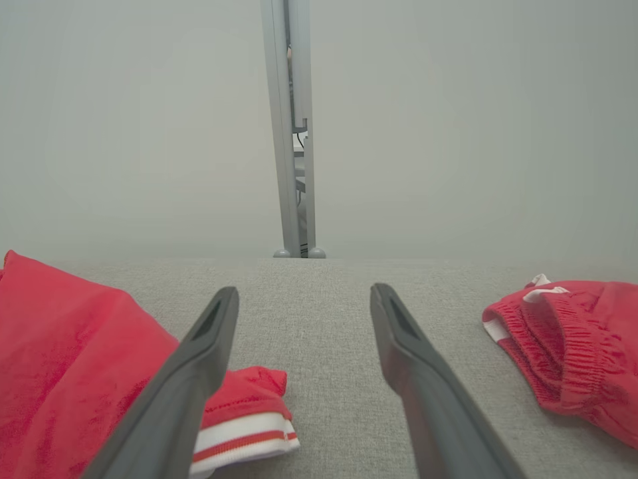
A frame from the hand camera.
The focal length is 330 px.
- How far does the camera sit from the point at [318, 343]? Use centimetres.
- 26.0 centimetres
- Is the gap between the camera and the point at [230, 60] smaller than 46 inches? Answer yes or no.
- yes
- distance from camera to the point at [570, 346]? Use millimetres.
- 195 millimetres
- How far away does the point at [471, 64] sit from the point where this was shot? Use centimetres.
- 52.4 centimetres
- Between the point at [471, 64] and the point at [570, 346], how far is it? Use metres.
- 0.483 metres
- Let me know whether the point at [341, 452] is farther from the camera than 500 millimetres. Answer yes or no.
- no
